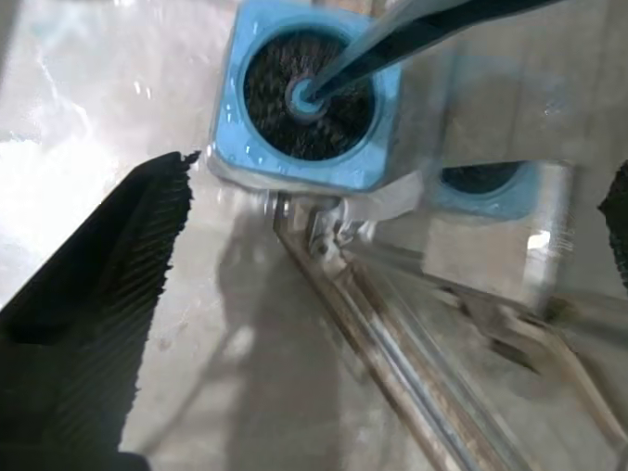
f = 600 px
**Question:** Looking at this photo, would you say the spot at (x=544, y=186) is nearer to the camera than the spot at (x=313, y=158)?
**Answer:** Yes.

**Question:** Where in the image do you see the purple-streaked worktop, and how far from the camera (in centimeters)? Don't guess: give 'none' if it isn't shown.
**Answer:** none

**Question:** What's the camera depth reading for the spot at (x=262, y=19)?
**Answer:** The depth is 32.1 centimeters.

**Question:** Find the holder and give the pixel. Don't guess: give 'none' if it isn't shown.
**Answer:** (x=301, y=166)

